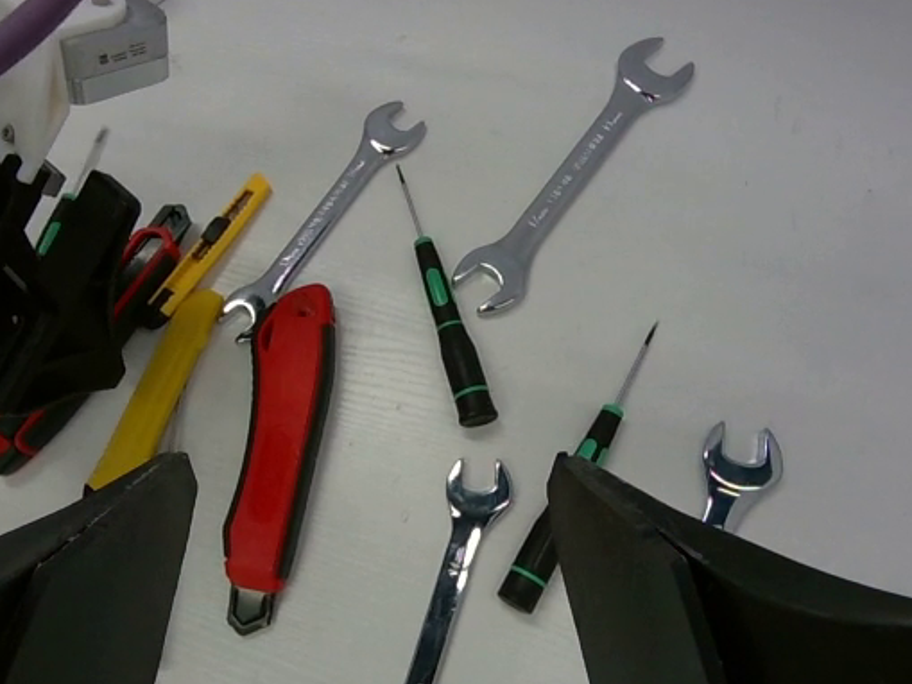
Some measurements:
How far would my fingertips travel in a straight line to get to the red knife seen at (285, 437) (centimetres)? 16.7 cm
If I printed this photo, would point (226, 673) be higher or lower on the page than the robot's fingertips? lower
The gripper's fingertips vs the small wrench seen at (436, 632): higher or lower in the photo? higher
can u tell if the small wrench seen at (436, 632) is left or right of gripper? right
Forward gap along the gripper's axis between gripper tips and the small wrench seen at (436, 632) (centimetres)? 2.8 cm
